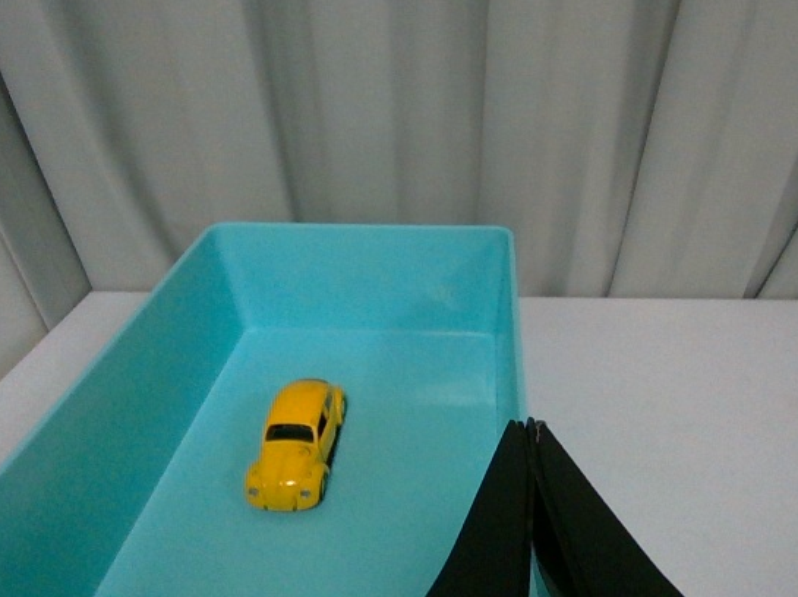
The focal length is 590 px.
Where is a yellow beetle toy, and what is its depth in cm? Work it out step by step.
Position in the image: (296, 444)
Opposite edges: (278, 511), (311, 379)
Size in the image = sqrt((311 - 278)^2 + (511 - 379)^2) = 136 px
Real size ≈ 8.8 cm
Distance = focal length * real size / size in the image = 590 * 8.8 / 136 = 38.2 cm
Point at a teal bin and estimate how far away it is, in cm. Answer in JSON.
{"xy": [360, 231], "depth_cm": 45.7}
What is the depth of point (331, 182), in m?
0.49
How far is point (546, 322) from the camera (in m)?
0.53
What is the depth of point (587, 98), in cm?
44.5
